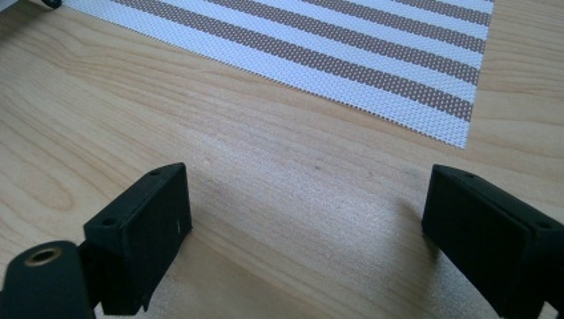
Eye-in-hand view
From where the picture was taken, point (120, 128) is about 12 centimetres away.
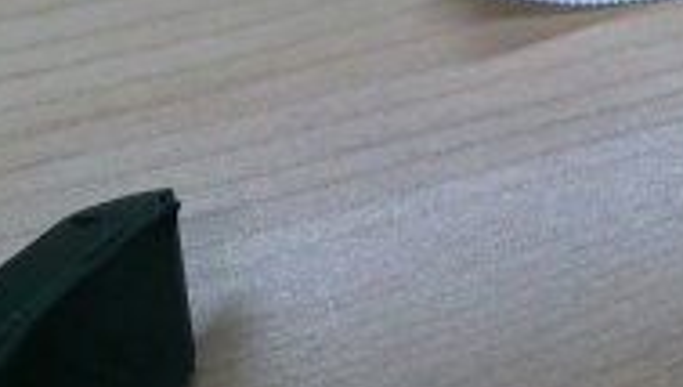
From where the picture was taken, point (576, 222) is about 10 centimetres away.
